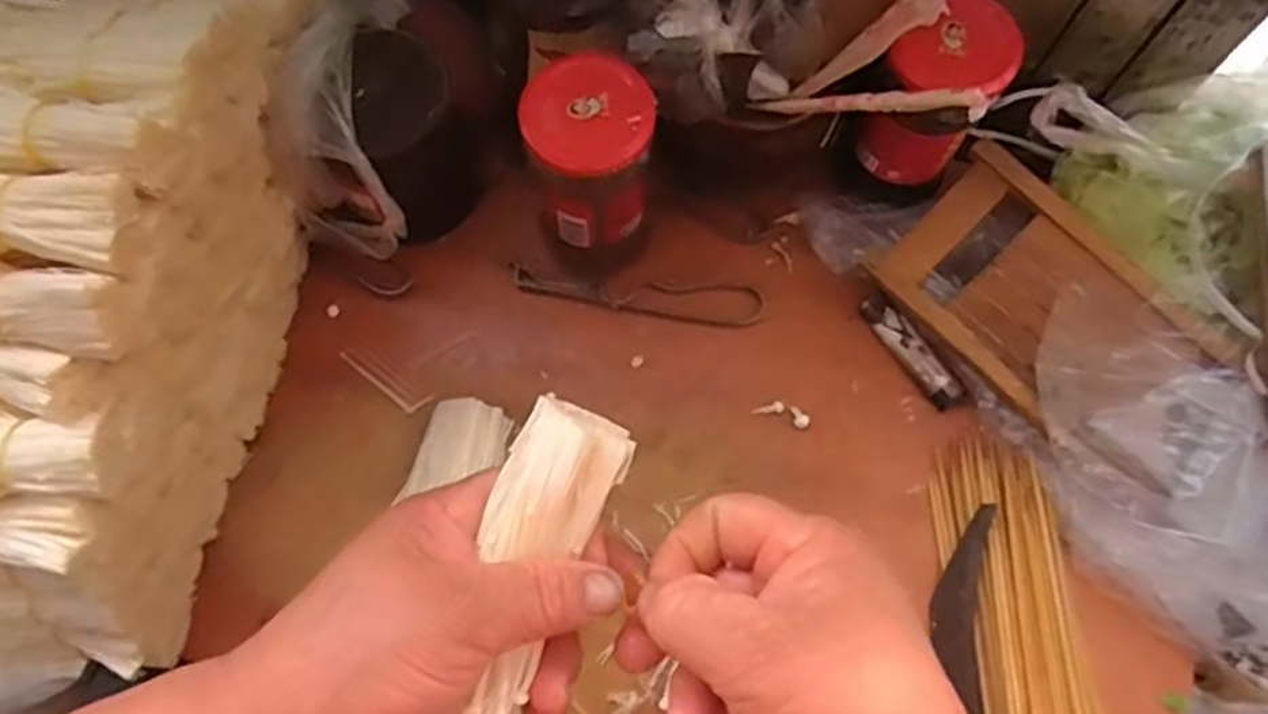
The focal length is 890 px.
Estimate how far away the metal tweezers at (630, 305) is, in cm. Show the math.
Edges: (514, 283), (765, 309)
True size across the view ≈ 15.2 cm
Size in the image = √((765 − 514)² + (309 − 283)²) = 252 px
Distance from the camera = focal length × true size / size in the image = 890 × 15.2 / 252 = 53.7 cm
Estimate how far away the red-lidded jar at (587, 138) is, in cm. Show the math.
Edges: (587, 51), (587, 249)
True size across the view ≈ 10.8 cm
Size in the image = 249 − 51 = 198 px
Distance from the camera = focal length × true size / size in the image = 890 × 10.8 / 198 = 48.5 cm
